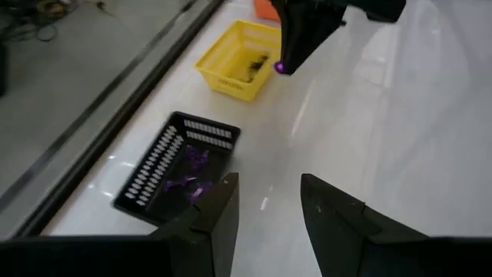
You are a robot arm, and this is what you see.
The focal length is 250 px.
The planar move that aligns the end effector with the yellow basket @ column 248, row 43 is 1.1 centimeters to the left and 6.9 centimeters up.
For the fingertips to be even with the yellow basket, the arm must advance 44.0 centimeters.
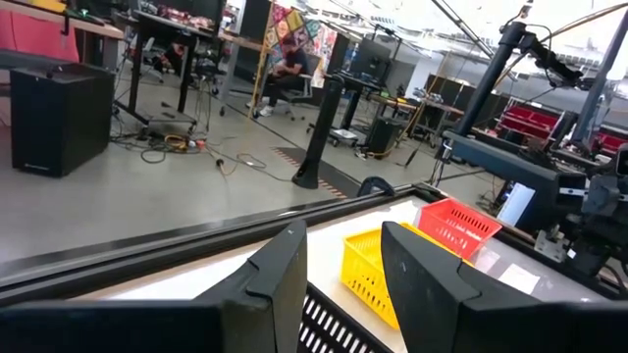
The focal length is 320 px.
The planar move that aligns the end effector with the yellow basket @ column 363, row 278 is 4.1 centimeters to the right and 17.0 centimeters down.
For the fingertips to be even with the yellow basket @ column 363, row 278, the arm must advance 19.9 centimeters.
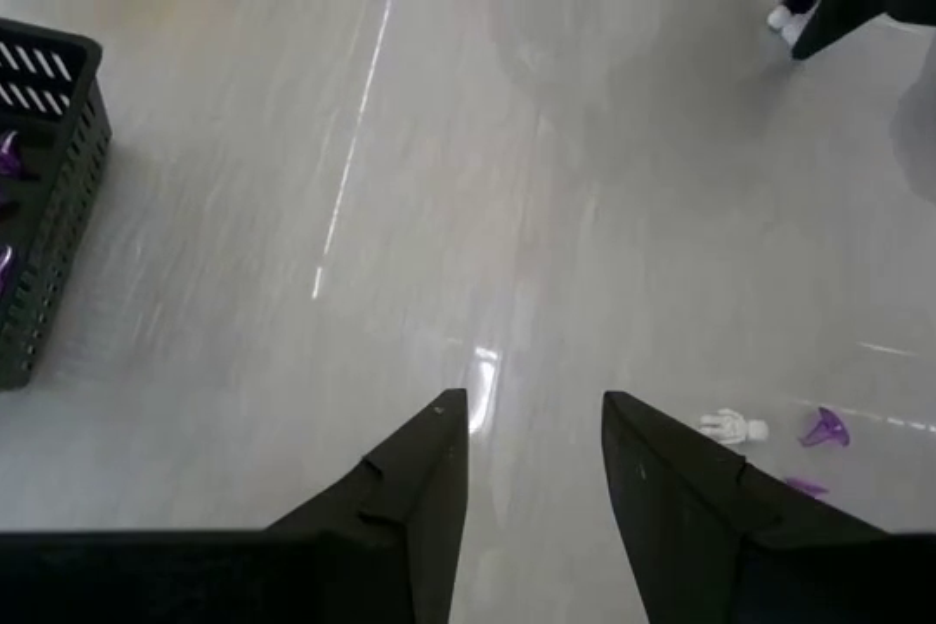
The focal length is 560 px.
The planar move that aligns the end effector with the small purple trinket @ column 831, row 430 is 18.1 centimeters to the right and 11.0 centimeters down.
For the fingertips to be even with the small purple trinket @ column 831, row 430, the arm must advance 17.4 centimeters.
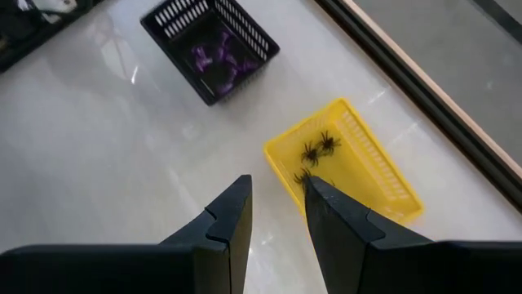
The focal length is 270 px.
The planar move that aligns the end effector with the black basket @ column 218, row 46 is 6.9 centimeters to the left and 5.7 centimeters up.
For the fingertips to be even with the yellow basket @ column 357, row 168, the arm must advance 21.0 centimeters.
